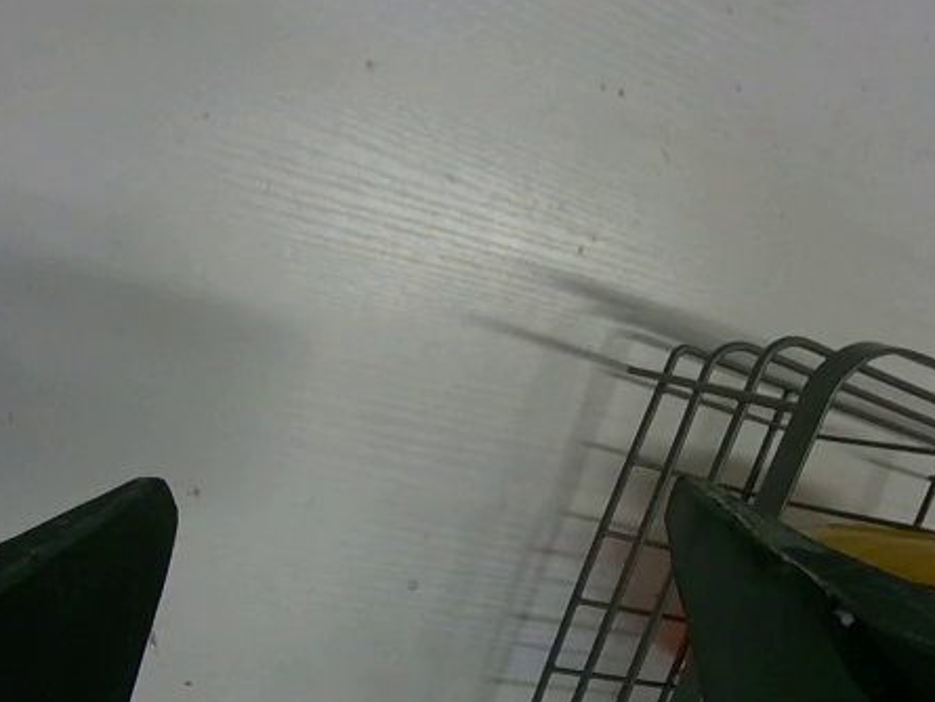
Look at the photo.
the rack at pixel (791, 427) distance (gripper tips): 12.9 cm
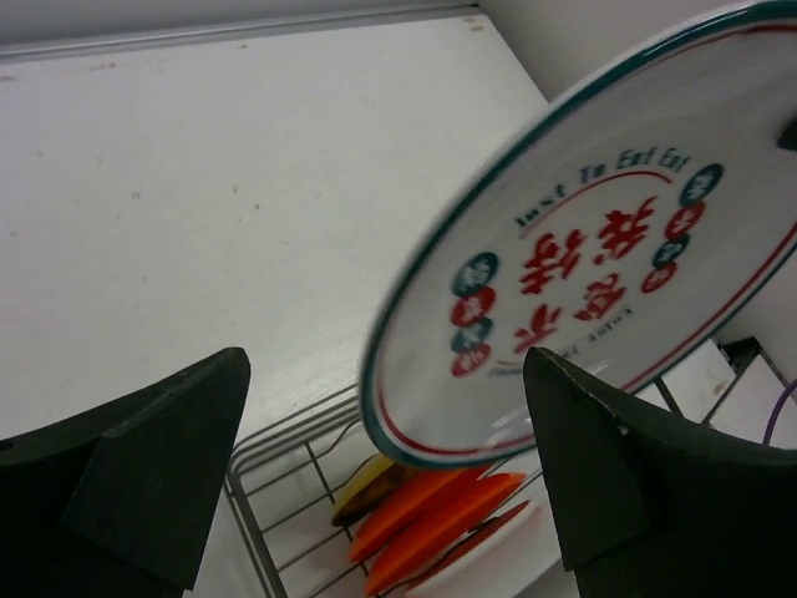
the rack stand orange plates at pixel (436, 517) distance (gripper tips): 20.4 cm
